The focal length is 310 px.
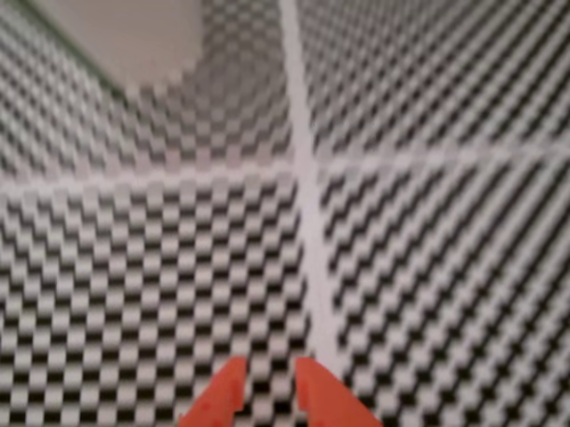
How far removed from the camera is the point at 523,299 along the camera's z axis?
115mm

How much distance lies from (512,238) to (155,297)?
5.54 inches

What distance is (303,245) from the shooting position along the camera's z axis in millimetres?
122

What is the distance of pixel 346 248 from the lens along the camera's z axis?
123mm

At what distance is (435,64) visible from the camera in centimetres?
13.4

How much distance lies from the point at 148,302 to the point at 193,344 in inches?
0.95

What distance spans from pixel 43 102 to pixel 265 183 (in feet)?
0.337

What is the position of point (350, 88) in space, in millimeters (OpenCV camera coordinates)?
(28, -55, 132)

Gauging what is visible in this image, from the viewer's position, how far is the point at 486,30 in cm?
13.7

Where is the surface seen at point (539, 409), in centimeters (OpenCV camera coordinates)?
(9.0, 6.7, 10.5)

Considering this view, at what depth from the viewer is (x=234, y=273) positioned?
12.2cm

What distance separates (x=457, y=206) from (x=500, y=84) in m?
0.058

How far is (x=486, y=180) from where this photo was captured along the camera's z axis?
124mm

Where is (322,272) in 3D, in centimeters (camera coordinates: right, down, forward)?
(1.6, 2.1, 12.2)

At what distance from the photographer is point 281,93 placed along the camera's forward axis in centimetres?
13.2

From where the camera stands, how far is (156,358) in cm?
11.6

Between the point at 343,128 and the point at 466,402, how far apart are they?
111 mm

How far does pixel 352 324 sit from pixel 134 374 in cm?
8.3
